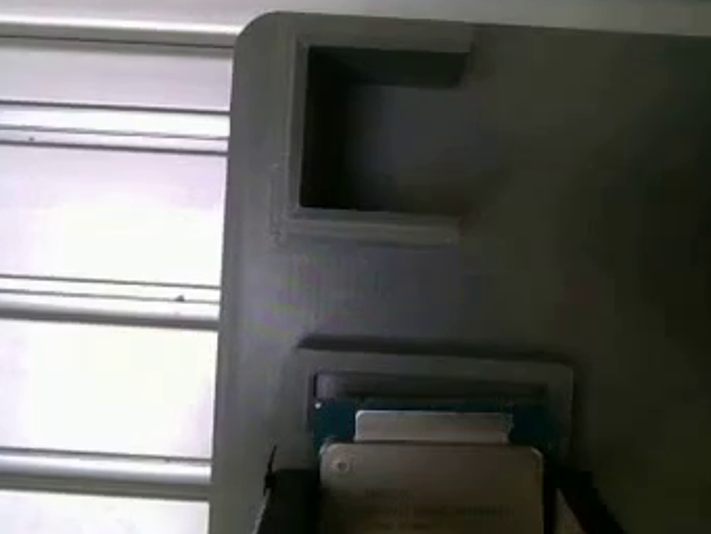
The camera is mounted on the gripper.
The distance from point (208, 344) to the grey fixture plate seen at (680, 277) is 10.6cm.
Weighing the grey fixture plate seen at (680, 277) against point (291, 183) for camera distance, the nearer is point (291, 183).
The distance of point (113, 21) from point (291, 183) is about 7.3cm.
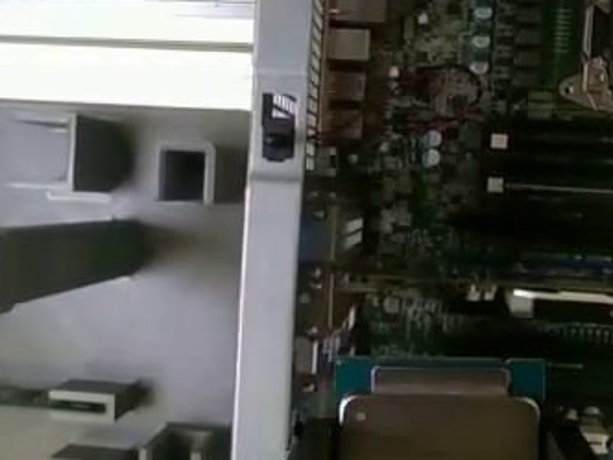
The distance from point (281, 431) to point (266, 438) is 0.5cm.
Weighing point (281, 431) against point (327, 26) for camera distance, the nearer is point (281, 431).
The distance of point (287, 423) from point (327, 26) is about 17.5cm.
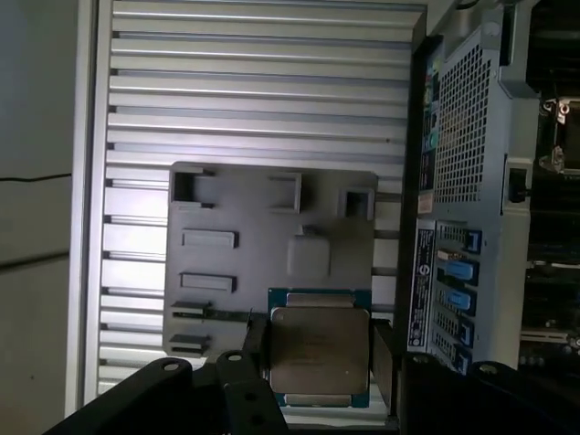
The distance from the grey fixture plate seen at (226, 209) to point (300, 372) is 24.8cm.
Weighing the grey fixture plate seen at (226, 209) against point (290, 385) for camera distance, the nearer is point (290, 385).
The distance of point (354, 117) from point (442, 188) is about 12.8cm.
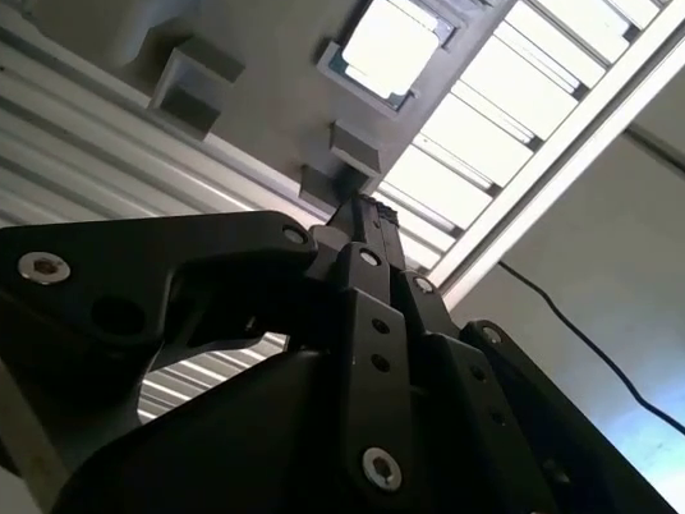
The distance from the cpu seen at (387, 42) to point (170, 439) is 24.9cm.
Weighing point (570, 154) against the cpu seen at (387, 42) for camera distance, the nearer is the cpu seen at (387, 42).
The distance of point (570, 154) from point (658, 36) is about 8.1cm.
